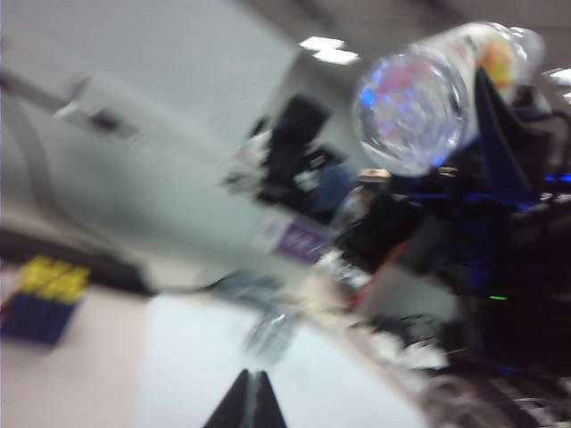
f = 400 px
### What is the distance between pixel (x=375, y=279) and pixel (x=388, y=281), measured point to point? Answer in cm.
approx. 4.6cm

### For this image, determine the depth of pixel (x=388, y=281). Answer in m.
approx. 1.070m

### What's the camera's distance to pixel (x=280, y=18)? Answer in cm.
approx. 533.6cm

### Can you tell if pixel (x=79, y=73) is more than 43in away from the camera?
nope

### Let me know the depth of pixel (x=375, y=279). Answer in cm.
approx. 104.8cm

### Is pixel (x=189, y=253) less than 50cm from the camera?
nope

